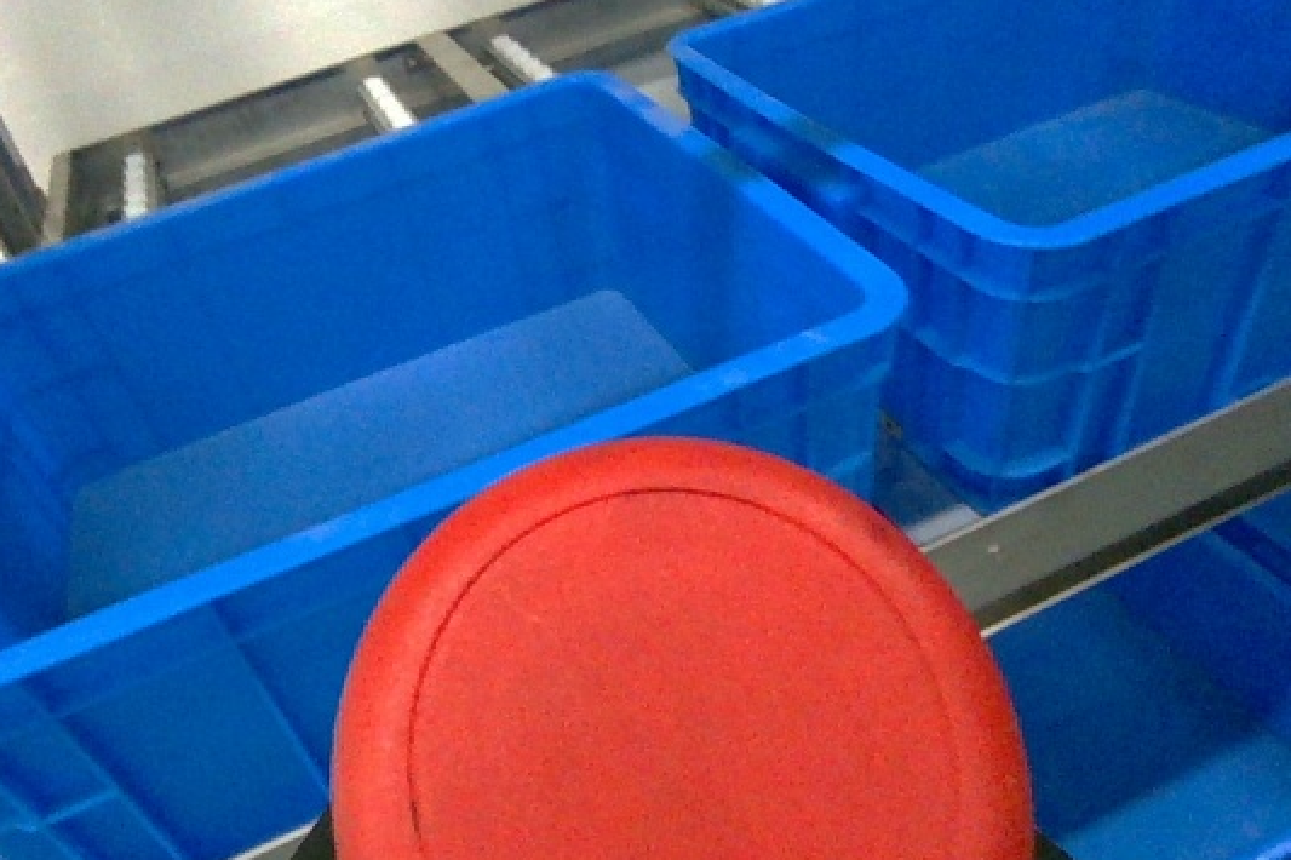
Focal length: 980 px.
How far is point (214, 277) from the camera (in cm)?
58.1
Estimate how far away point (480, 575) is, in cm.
7.0
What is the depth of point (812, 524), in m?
0.07
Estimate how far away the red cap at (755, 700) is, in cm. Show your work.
Real span: about 4.7 cm
Edge pixels: (345, 700), (1006, 700)
Apparent span = 1006 - 345 = 661 px
Depth = focal length * real span / apparent span = 980 * 4.7 / 661 = 7.0 cm
